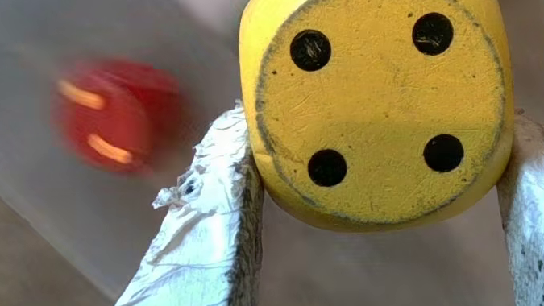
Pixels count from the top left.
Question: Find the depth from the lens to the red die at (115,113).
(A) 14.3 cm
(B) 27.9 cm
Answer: (B) 27.9 cm

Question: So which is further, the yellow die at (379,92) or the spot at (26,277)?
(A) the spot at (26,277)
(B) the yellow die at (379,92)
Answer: (A) the spot at (26,277)

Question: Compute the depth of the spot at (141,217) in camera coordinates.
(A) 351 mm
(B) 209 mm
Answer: (A) 351 mm

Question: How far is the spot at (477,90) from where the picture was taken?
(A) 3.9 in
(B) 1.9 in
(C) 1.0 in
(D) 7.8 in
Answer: (A) 3.9 in

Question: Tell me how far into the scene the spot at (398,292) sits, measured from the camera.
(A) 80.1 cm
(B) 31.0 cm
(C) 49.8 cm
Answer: (B) 31.0 cm

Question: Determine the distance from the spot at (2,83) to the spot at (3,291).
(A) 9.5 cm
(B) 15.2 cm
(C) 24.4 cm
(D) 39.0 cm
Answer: (B) 15.2 cm

